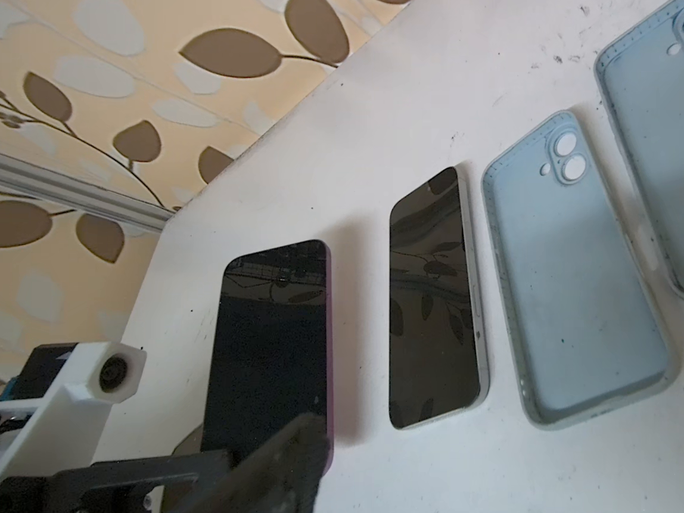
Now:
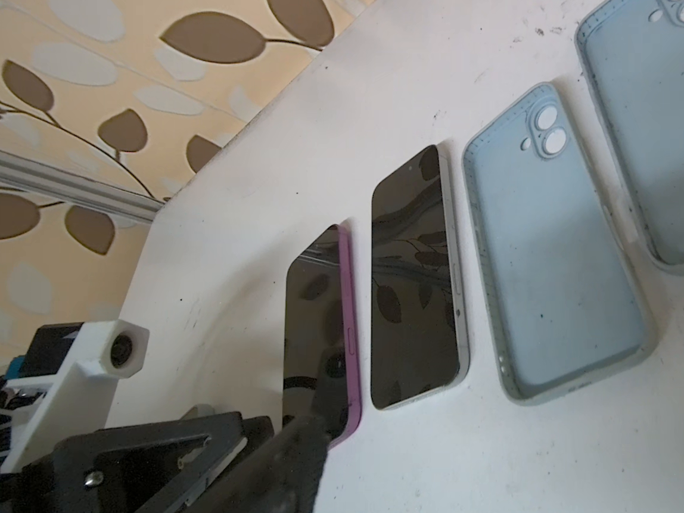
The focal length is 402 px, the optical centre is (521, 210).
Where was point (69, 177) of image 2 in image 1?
[82, 185]
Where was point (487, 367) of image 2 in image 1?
[507, 390]
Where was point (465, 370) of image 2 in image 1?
[485, 392]
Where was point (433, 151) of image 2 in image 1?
[451, 172]
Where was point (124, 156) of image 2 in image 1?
[137, 166]
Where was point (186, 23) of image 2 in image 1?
[206, 39]
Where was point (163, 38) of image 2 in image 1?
[182, 53]
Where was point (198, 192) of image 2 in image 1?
[209, 202]
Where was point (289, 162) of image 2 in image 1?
[304, 176]
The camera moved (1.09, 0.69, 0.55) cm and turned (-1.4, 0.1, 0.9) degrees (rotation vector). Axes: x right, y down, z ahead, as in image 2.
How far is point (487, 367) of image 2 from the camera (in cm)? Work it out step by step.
In image 1: (507, 390)
Lens distortion: small, but non-square pixels can throw off triangulation
Depth by eye: about 20.0 cm
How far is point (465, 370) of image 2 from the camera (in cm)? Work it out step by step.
In image 1: (485, 392)
Lens distortion: small, but non-square pixels can throw off triangulation
Depth by eye: about 20.3 cm
